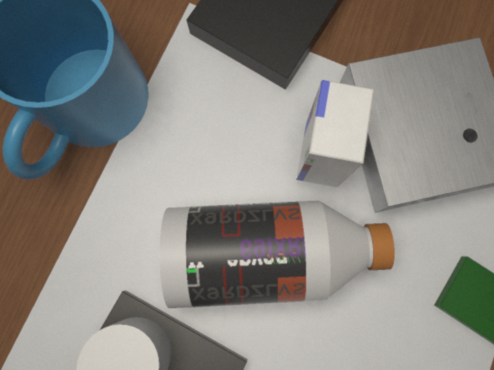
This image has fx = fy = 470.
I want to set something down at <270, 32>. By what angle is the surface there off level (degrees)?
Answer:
0
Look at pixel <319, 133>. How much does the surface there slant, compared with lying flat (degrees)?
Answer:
0
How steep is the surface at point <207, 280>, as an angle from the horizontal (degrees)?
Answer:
29
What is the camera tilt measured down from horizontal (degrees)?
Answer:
80
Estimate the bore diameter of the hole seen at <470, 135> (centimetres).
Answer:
1
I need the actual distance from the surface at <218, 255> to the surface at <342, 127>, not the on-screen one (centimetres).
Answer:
10
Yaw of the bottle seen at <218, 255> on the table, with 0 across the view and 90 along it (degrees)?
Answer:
3
